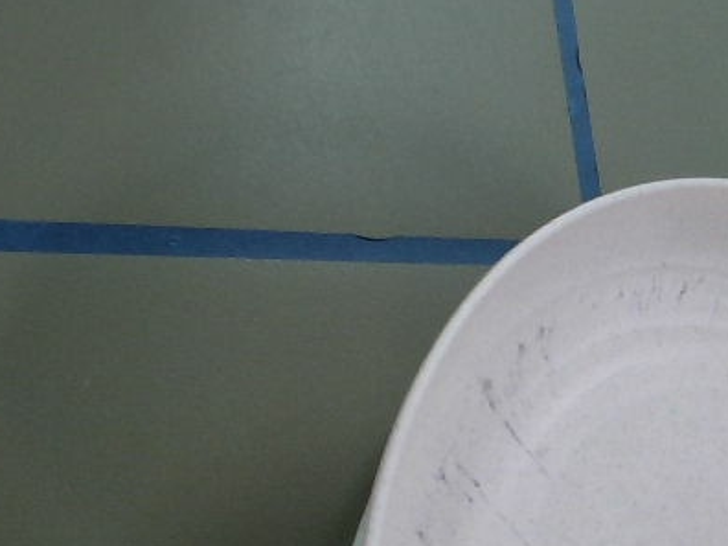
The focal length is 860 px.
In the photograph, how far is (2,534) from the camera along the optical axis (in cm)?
23.7

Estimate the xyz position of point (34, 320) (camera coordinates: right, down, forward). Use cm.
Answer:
(-9.9, 1.4, 25.1)

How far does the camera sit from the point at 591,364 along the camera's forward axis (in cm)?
23.1

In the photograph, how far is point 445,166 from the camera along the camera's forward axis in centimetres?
32.0

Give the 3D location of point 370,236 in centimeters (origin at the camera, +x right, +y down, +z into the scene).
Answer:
(0.2, -1.3, 30.2)

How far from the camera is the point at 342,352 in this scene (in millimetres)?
289

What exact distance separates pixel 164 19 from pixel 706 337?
19.8 centimetres

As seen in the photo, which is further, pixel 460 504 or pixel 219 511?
pixel 219 511

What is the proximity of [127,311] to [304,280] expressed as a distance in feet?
0.196

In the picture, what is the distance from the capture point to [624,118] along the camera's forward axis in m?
0.359

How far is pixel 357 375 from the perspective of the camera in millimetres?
289

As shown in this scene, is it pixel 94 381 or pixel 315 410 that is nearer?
pixel 94 381

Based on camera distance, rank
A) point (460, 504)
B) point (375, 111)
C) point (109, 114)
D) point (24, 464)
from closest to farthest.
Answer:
point (460, 504)
point (24, 464)
point (109, 114)
point (375, 111)

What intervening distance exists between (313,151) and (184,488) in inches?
4.74

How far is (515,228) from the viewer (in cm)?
32.7

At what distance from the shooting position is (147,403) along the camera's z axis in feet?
0.853

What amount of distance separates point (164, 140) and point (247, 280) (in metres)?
0.054

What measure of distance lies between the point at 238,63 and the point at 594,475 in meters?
0.175

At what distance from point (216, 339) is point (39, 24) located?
0.118 m

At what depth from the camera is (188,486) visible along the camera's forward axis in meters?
0.260

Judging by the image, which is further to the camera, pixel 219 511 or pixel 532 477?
pixel 219 511

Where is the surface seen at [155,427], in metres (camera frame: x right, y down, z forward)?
(-0.064, 0.047, 0.260)

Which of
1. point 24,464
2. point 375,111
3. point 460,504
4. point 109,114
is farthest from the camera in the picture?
point 375,111
